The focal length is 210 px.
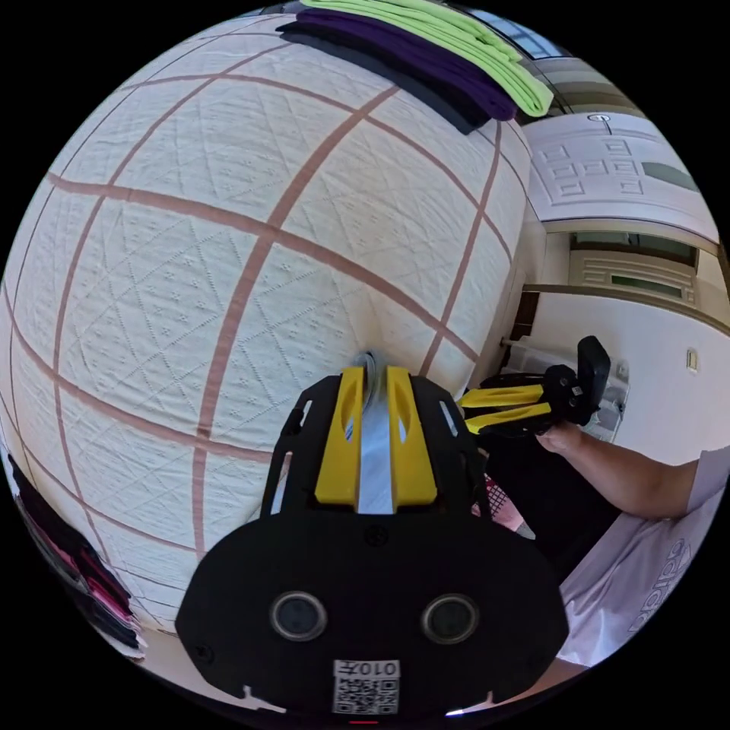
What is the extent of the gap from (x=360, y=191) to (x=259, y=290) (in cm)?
12.7

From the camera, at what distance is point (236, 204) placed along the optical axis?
116 millimetres

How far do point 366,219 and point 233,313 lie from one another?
138mm

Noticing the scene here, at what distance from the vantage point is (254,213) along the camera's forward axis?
12.4 cm

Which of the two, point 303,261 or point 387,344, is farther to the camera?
point 387,344

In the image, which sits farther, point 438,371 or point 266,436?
point 438,371

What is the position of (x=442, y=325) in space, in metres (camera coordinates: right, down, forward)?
(0.085, -0.054, 0.230)

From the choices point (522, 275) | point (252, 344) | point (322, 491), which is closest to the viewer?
point (322, 491)

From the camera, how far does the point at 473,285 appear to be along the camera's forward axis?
0.243 meters

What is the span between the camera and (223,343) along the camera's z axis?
0.460 ft

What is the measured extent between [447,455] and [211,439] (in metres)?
0.183

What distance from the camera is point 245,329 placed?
0.146 m

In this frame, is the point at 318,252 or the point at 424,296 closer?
the point at 318,252

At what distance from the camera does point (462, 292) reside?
0.772 feet

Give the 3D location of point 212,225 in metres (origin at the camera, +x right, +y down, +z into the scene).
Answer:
(-0.118, -0.112, 0.113)

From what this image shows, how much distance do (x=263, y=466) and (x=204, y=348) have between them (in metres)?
0.115

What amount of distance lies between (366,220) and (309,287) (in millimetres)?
81

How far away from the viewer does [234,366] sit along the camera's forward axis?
147mm

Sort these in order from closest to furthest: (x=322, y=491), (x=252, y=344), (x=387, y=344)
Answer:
1. (x=322, y=491)
2. (x=252, y=344)
3. (x=387, y=344)

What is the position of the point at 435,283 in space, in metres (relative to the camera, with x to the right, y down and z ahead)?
(0.073, -0.096, 0.211)

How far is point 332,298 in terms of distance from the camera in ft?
0.551

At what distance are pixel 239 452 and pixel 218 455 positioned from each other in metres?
0.021

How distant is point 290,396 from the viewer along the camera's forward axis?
0.172 metres
